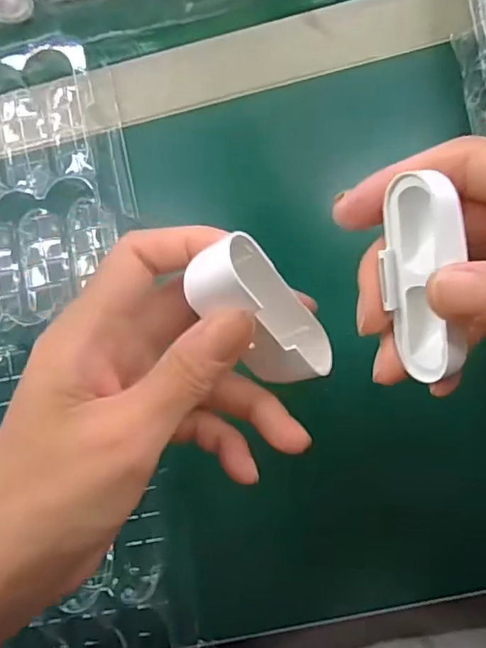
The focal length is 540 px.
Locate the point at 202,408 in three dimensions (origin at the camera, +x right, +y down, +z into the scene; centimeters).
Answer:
(-1.6, 3.4, 22.1)

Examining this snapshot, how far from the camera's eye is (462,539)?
30.7 cm

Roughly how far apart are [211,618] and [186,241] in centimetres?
22.2

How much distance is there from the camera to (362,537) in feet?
1.065

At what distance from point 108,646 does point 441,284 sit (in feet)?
0.914

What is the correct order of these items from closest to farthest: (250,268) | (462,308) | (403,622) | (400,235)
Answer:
(462,308) → (400,235) → (250,268) → (403,622)

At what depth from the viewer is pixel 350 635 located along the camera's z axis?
0.358m

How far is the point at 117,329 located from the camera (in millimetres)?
188

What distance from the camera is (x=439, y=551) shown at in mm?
311

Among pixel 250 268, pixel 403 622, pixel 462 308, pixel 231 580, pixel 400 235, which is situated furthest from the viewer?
pixel 403 622

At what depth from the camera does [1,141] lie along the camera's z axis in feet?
1.073

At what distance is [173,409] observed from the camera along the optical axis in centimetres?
17.8

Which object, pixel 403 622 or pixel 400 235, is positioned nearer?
pixel 400 235

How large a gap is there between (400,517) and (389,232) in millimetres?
212

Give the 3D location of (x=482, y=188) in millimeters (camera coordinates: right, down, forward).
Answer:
(75, -42, 164)

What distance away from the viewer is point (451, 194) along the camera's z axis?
157 mm

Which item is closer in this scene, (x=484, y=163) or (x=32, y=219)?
(x=484, y=163)

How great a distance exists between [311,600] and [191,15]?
356 millimetres

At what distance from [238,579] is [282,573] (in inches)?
1.05

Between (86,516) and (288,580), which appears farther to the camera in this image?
(288,580)

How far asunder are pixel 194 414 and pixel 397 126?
232 mm

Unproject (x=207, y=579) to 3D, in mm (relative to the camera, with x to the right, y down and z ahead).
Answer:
(-20, 144, 307)

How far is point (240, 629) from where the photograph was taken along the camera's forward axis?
307mm
